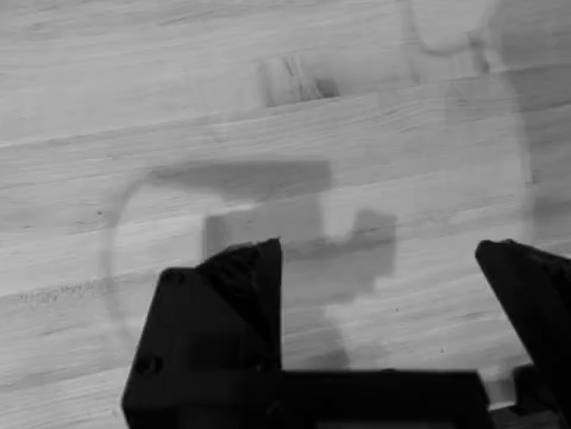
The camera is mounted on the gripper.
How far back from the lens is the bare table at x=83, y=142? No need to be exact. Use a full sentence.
Seen from the camera, the bare table at x=83, y=142 lies at a depth of 413 millimeters.
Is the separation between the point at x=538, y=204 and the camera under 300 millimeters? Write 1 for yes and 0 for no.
0
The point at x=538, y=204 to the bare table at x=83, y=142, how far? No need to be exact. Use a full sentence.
The estimated distance from the bare table at x=83, y=142 to the point at x=538, y=204 is 472 millimeters.
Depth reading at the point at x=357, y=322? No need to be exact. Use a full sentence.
Relative to the camera, the point at x=357, y=322 sits at a depth of 451 millimeters.
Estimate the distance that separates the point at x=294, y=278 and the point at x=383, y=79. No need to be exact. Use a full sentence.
The 3D distance between the point at x=294, y=278 and the point at x=383, y=79 comes to 222 millimeters.
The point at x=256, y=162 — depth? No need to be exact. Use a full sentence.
From the lens, the point at x=256, y=162 is about 433 millimeters away.
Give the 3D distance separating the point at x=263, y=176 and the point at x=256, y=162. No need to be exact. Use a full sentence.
The distance from the point at x=263, y=176 to the point at x=256, y=162 is 16 millimeters.
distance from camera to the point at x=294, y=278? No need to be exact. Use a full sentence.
The estimated depth of the point at x=294, y=278 from the camera is 442 millimeters.
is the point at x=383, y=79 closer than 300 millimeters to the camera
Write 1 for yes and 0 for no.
0
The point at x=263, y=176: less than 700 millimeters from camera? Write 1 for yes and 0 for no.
1
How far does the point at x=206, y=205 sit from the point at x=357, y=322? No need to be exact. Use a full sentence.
The direct distance between the point at x=357, y=322 and the point at x=206, y=205 works out to 197 millimeters.
